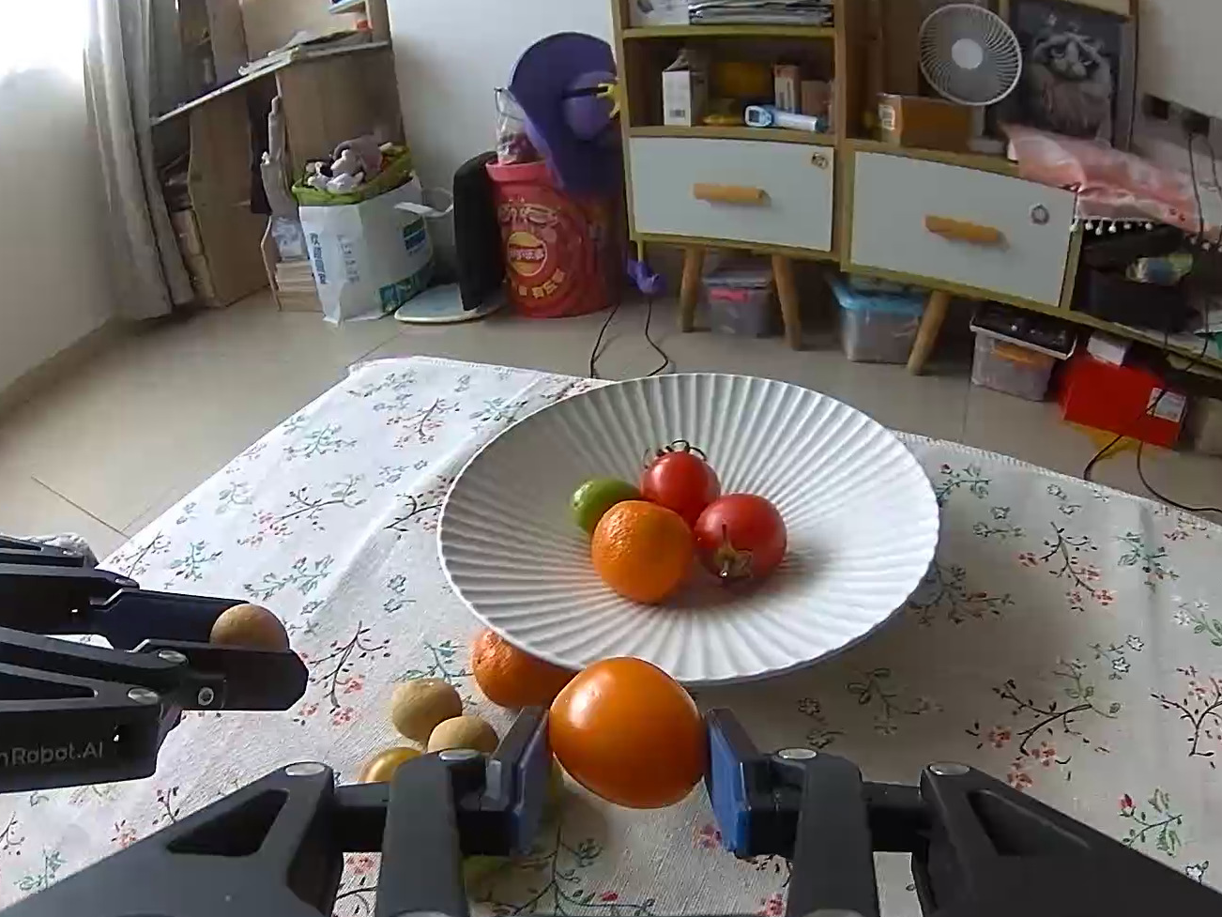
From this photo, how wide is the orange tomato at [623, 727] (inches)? Something like 1.2 in.
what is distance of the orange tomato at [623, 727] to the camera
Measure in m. 0.128 m, roughly.
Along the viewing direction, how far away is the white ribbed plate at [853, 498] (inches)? The camera is 11.9 in from the white ribbed plate at [853, 498].
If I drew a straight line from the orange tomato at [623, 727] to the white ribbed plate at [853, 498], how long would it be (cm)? 21.0 cm or so.
